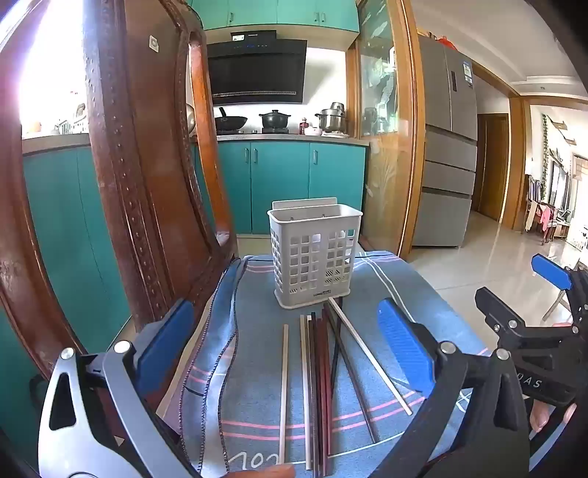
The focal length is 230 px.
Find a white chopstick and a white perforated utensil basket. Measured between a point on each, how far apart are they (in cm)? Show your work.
White chopstick: at (337, 309), depth ≈ 35.8 cm
White perforated utensil basket: at (315, 234), depth ≈ 34.4 cm
Gap in the image plane ≈ 13.1 cm
Depth gap = 35.8 - 34.4 = 1.4 cm
Distance = sqrt(gap in the image plane^2 + depth gap^2) = sqrt(13.1^2 + 1.4^2) = 13.2 cm
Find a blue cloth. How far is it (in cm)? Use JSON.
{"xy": [229, 414], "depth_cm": 18.6}
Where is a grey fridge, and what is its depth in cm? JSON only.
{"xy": [450, 95], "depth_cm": 117.8}
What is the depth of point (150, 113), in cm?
19.5
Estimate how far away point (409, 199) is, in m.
1.06
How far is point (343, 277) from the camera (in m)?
0.40
